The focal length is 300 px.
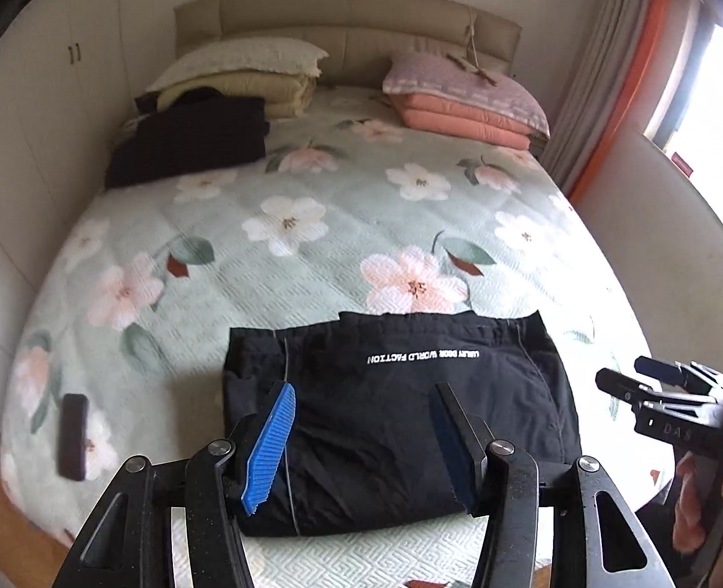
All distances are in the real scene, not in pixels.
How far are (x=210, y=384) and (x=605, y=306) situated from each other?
0.972 m

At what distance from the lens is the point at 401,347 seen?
0.401m

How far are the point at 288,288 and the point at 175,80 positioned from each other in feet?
3.580

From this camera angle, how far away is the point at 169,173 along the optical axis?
76.6 centimetres

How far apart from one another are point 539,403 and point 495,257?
40.7 cm

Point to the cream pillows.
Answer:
(241,55)

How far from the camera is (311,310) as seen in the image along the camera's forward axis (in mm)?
549

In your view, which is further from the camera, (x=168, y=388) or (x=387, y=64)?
(x=387, y=64)

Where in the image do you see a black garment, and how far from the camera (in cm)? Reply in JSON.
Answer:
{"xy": [401, 416], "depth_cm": 34.8}

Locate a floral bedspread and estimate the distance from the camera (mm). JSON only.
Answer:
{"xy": [322, 228], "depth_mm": 681}

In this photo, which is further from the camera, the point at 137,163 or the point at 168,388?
the point at 137,163

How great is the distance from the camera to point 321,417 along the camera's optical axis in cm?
35.1

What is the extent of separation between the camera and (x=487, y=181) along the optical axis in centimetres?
93.2

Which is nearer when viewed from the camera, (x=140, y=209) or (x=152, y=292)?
(x=152, y=292)

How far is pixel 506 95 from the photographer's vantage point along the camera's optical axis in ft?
3.257

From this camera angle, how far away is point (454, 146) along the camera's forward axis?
107.1cm

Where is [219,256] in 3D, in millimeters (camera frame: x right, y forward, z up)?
(-308, 604, 83)

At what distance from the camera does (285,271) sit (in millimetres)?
597

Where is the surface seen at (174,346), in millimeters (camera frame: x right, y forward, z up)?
(-339, 469, -92)

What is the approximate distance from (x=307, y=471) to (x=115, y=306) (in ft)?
1.753
